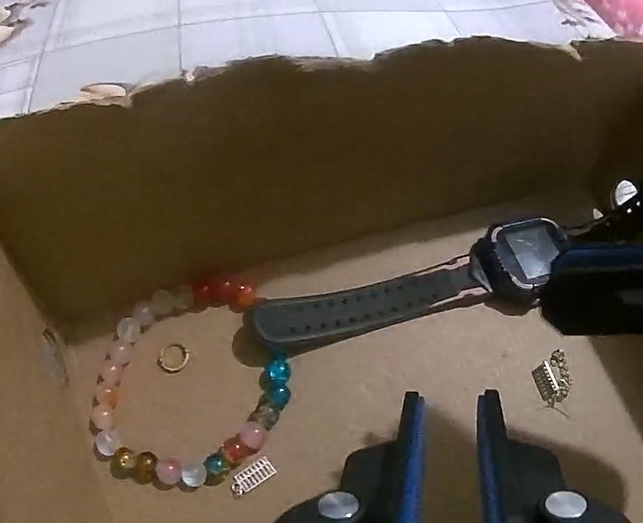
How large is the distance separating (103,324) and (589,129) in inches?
9.27

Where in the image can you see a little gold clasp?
[554,379]

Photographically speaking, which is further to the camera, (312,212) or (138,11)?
(138,11)

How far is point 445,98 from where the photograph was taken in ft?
0.560

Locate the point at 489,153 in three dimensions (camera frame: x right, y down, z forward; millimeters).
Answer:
(69, -46, 206)

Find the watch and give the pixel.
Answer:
(415,285)

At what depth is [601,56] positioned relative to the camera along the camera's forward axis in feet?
0.570

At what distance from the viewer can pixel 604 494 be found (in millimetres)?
183

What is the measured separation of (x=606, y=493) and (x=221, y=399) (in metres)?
0.168

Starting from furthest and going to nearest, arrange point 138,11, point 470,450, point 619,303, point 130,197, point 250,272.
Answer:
point 138,11 → point 250,272 → point 470,450 → point 130,197 → point 619,303

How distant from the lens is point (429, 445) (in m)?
0.192

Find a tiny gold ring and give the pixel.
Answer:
[173, 358]

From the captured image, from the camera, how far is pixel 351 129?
0.564 feet

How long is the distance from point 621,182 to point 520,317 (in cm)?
9.6

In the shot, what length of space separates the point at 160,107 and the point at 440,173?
119 millimetres

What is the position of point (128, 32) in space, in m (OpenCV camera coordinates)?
(-0.139, -0.151, 0.310)

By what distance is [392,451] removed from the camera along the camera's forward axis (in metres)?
0.092

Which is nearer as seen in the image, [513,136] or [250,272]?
[513,136]

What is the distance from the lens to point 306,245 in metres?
0.223

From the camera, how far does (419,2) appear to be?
358mm
